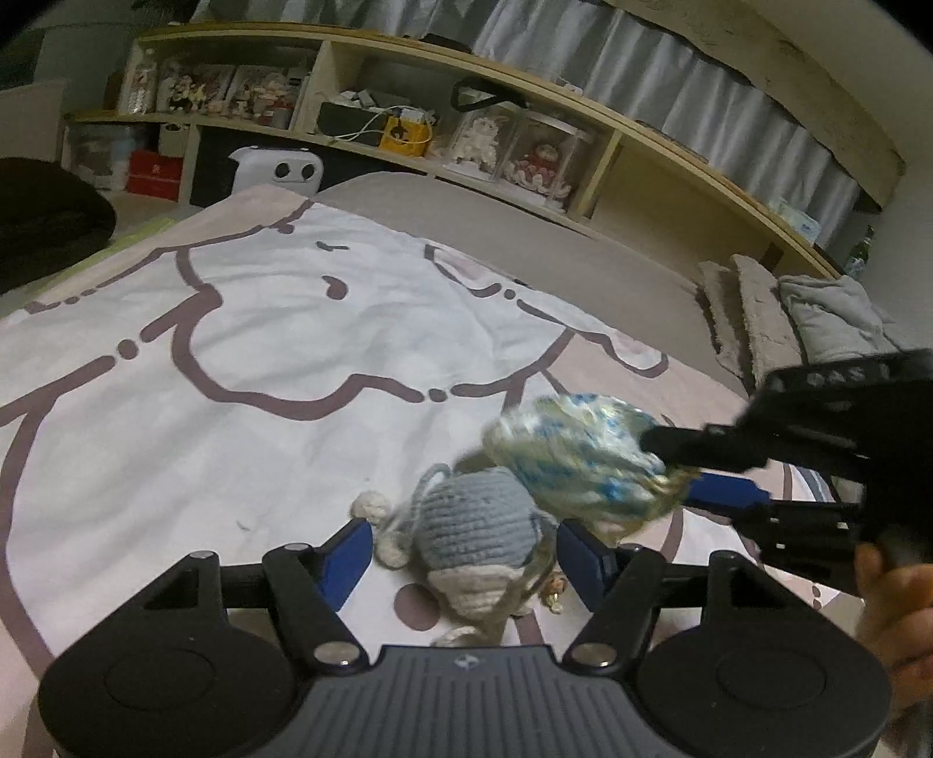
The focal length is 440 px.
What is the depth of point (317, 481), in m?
0.188
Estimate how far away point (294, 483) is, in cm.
18.2
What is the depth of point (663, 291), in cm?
82.9
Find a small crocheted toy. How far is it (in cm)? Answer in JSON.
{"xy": [477, 530], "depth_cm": 14.5}
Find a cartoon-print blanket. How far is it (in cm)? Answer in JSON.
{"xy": [280, 356], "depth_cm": 23.5}
